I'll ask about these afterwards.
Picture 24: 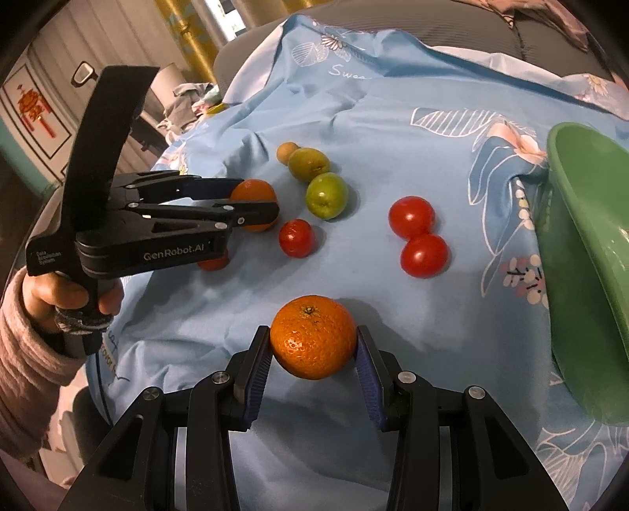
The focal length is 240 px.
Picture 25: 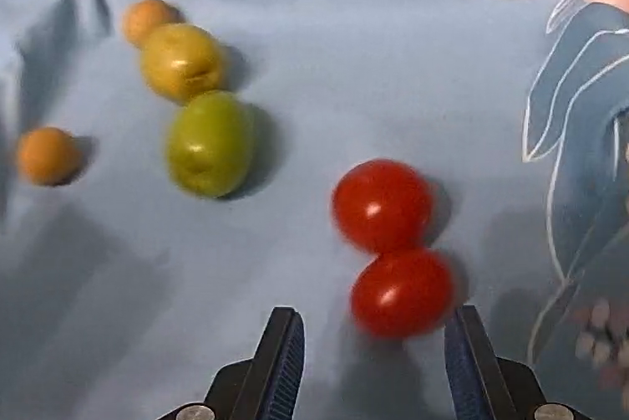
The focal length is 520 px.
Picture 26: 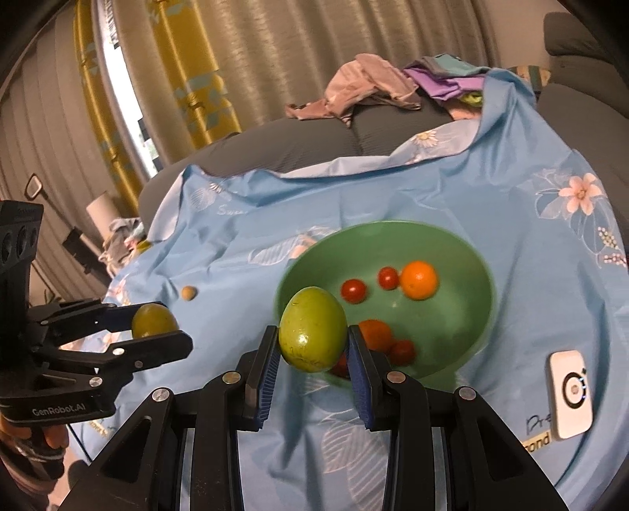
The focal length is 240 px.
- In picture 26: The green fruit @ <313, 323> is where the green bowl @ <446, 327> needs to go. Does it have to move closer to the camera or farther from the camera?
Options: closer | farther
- closer
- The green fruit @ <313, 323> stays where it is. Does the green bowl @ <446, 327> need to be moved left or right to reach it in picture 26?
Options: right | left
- left
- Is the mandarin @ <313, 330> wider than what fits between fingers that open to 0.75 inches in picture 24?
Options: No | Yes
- Yes
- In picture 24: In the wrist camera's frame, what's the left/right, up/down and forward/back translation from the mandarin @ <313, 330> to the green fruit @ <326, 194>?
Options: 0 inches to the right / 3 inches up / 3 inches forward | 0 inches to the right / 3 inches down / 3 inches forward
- 0 inches to the right / 3 inches up / 3 inches forward
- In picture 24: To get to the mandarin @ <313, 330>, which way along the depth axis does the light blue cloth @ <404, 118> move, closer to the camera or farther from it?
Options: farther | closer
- closer
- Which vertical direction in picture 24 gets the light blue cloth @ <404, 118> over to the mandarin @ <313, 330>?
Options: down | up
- down
